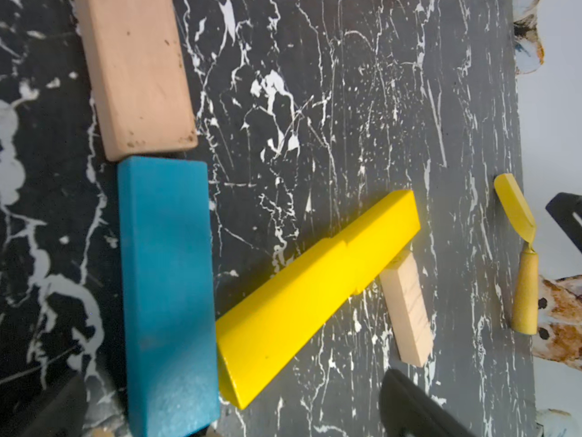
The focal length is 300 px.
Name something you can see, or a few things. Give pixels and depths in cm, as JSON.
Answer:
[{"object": "teal bar", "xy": [167, 302], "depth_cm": 9.5}]

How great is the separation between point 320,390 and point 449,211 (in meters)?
0.226

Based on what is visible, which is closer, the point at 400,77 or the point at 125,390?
the point at 125,390

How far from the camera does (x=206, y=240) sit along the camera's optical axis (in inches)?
4.20

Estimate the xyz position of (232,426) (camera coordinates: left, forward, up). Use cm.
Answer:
(2.6, 13.2, -8.5)

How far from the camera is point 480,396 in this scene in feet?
1.258

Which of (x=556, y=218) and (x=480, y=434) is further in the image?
(x=480, y=434)

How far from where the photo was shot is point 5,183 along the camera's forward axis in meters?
0.074

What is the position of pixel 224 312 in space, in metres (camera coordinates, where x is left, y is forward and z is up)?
(0.030, 0.130, -0.038)

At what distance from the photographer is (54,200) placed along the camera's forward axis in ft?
0.273

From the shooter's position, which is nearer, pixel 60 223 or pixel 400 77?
pixel 60 223

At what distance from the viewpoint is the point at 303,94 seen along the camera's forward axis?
174 millimetres

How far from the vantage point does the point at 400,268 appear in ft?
0.723

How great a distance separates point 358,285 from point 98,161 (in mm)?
142

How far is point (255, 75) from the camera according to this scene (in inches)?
5.81

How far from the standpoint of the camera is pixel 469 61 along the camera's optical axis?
39.3 centimetres

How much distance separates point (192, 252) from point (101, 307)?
0.115 feet

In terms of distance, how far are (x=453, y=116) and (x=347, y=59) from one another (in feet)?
0.622
